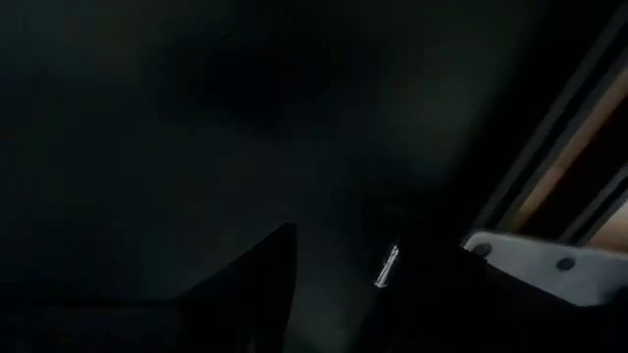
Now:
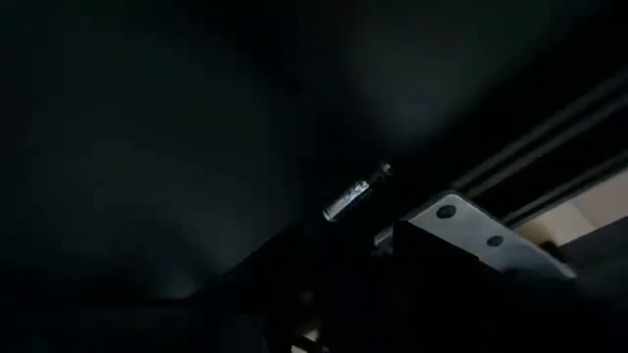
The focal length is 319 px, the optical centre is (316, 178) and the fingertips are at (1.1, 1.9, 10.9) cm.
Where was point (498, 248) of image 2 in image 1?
[574, 271]
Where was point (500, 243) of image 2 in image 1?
[574, 265]
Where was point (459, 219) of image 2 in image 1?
[501, 253]
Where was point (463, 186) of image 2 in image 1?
[488, 221]
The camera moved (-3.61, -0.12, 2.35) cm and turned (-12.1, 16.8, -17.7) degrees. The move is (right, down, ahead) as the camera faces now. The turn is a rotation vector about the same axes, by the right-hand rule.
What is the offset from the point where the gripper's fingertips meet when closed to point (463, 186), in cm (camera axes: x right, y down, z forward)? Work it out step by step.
Match in image 1: (488, 221)
Lens distortion: small
With the camera's turn undone = (488, 221) rotated by (12.1, -16.8, 17.7) degrees = (372, 184)
Disparity in x = 372 - 463 = -91 px
Pixels from centre = 372 - 316 = 56 px
Depth = (focal length × move right - pixels from centre × move ahead) / disparity = (319 × (-3.61) - 56 × 2.35) / (-91) = (-1151.59 - 131.6) / (-91) = -1283.19 / (-91) = 14.1 cm
Right of the camera = (x - centre x) × depth / focal length = (463 - 316) × 14.1 / 319 = 6.5 cm
Down from the camera = (y - centre y) × depth / focal length = (186 - 178) × 14.1 / 319 = 0.4 cm
From the fingertips = (right, down, depth) - fingertips = (6.5, 0.4, 14.1) - (1.1, 1.9, 10.9) = (5.4, -1.5, 3.2) cm
Between the fingers? no
